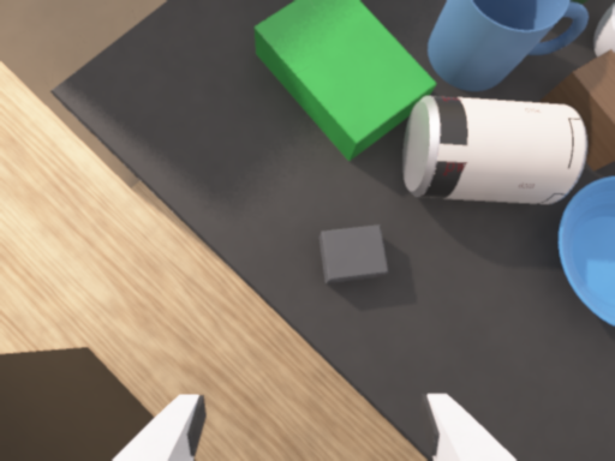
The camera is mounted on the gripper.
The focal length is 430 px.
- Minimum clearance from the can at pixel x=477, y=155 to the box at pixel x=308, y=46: 0.4 cm
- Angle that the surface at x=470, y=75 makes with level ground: 88°
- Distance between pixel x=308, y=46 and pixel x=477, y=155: 15.5 cm
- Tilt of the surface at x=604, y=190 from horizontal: 47°
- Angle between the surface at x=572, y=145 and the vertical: 76°
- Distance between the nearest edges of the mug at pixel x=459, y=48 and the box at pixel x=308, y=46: 3.1 cm
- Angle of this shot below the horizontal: 76°
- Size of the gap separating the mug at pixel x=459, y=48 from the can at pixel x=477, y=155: 3.5 cm
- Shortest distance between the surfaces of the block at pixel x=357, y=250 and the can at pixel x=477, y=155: 3.5 cm
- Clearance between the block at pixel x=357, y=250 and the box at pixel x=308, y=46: 6.0 cm
